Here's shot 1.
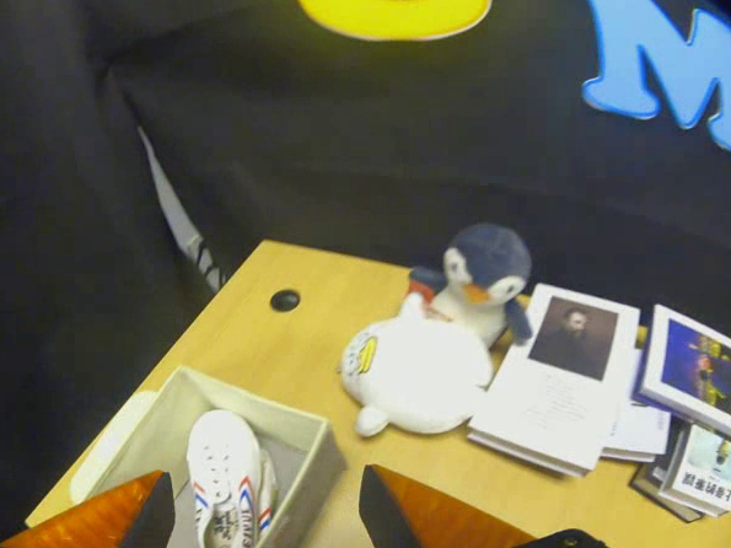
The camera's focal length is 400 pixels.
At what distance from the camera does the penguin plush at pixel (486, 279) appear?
about 17.9 inches
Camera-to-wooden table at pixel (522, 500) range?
about 15.7 inches
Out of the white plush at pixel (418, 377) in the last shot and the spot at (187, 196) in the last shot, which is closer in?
the white plush at pixel (418, 377) in the last shot
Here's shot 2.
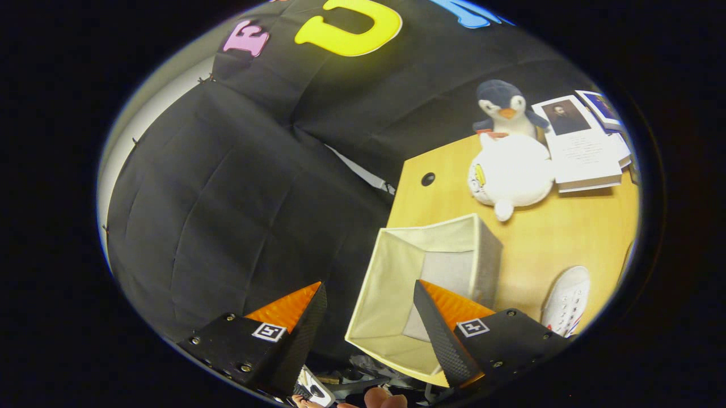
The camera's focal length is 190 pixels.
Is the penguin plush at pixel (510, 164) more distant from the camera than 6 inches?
yes
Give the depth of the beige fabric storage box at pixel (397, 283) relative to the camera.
about 13.4 inches
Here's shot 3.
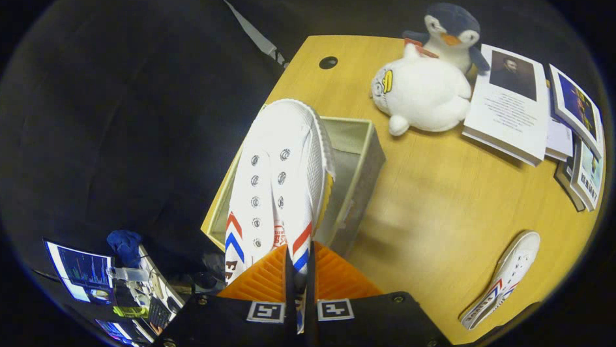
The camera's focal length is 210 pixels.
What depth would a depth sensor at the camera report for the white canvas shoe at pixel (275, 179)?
about 5.8 inches
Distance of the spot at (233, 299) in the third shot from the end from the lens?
about 29.8 inches
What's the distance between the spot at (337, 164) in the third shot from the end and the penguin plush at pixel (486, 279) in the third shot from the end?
about 15.6 inches
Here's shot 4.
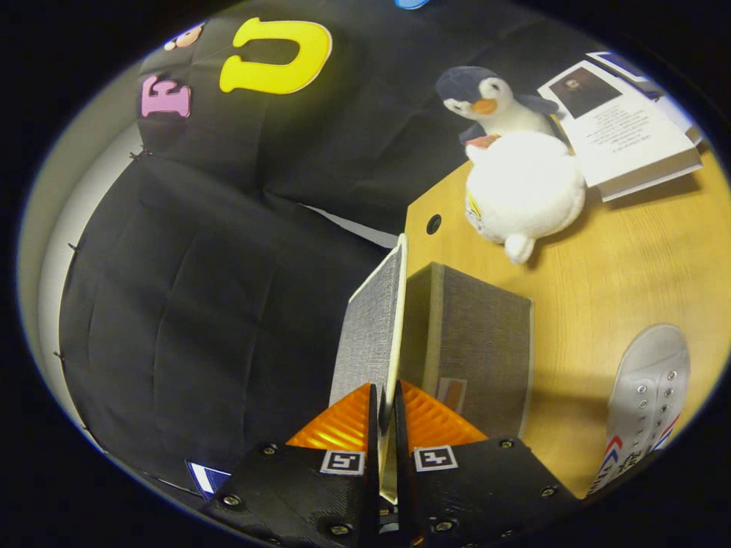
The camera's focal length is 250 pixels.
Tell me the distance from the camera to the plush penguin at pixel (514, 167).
about 8.9 inches
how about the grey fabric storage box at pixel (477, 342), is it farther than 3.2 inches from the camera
yes
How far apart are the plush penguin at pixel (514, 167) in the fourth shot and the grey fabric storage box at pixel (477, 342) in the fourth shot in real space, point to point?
about 9.0 inches
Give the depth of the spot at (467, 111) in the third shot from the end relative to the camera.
about 17.7 inches
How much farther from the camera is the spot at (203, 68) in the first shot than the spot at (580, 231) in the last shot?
17.5 inches
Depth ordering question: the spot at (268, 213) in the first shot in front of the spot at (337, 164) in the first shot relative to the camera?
no
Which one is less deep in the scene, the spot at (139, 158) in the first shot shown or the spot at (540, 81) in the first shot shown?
the spot at (540, 81) in the first shot shown
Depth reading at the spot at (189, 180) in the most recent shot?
about 34.1 inches
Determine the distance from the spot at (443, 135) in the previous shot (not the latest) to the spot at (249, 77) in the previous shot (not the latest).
about 34.0 inches
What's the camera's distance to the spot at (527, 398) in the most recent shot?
about 8.1 inches
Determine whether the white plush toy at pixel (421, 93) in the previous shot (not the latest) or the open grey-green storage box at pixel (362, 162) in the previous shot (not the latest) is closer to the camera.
the open grey-green storage box
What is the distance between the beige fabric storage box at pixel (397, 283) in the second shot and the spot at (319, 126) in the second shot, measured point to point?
about 33.8 inches
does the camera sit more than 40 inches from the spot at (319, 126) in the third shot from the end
no
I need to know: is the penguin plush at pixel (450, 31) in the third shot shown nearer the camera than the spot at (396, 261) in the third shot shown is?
yes
